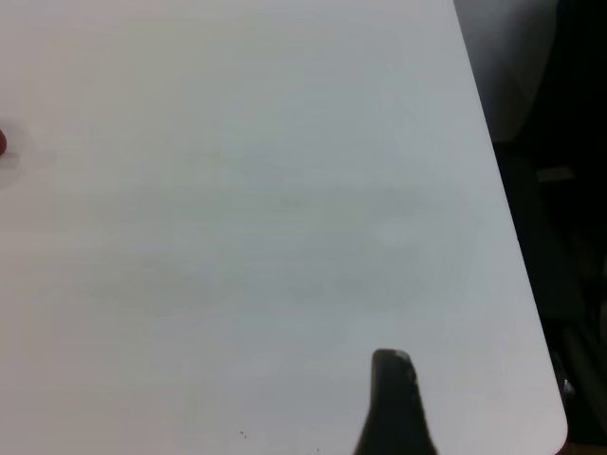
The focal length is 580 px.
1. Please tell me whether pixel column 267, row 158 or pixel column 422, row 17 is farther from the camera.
pixel column 422, row 17
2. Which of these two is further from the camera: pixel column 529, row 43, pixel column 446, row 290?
pixel column 529, row 43
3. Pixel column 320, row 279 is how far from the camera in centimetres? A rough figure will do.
51 cm
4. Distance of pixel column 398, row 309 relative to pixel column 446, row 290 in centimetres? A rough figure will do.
5 cm
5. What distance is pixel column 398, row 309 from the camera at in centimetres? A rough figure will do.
50 cm
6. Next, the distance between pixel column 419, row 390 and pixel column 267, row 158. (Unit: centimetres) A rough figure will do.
26 cm
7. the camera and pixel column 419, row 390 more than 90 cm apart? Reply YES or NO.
NO
